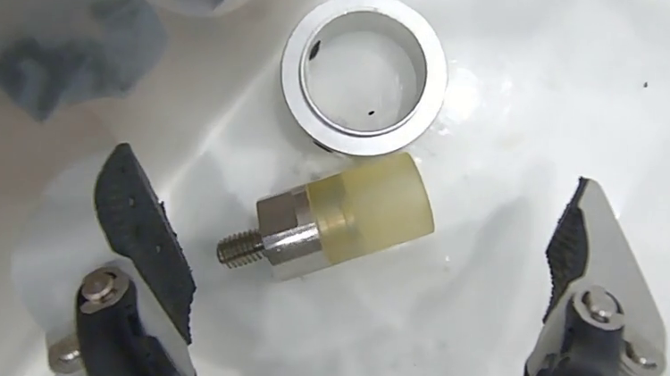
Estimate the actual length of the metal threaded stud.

6.7 centimetres

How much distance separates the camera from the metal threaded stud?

11.5 centimetres

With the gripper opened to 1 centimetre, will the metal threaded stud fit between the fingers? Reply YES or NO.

NO

